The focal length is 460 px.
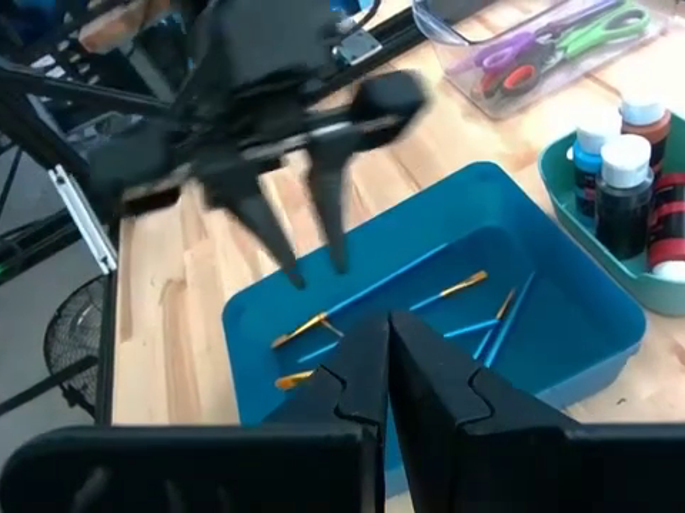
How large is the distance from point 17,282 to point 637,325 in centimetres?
285.5

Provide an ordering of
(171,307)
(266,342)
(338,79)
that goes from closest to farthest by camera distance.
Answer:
(266,342), (171,307), (338,79)

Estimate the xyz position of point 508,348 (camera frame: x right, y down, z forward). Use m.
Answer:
(0.124, 0.068, 0.345)

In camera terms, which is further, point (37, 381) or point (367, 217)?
point (37, 381)

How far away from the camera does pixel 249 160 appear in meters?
0.245

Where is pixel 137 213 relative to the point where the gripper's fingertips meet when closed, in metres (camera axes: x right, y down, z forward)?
(-0.130, -0.043, 0.160)

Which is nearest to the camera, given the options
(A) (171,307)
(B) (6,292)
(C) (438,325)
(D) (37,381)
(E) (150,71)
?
(C) (438,325)

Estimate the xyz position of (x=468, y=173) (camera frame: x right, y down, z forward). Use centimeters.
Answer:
(10.4, -6.9, 38.0)

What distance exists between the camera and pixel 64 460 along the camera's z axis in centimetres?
3.5

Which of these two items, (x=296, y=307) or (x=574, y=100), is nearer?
(x=296, y=307)

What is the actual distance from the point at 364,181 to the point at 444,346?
447 millimetres

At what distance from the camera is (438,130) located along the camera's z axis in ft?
1.707

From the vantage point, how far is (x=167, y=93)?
5.223ft

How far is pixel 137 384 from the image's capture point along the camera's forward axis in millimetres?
468

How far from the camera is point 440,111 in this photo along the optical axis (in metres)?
0.539

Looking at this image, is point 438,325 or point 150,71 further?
point 150,71

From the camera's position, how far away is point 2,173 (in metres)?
3.334

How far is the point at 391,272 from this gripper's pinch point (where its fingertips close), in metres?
0.307

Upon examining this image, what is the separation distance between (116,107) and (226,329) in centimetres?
37.0

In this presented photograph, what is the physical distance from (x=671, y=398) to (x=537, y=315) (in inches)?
3.84

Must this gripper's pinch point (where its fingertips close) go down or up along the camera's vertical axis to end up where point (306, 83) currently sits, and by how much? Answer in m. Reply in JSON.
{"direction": "up", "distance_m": 0.106}

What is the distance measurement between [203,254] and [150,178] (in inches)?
13.02

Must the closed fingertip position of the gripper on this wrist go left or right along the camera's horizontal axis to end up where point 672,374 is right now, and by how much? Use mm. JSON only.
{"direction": "right", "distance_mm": 199}

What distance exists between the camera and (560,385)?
10.36 inches

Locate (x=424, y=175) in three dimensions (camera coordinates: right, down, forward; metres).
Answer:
(0.086, -0.085, 0.486)

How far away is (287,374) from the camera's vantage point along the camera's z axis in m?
0.402

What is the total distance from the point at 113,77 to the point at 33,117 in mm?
1198
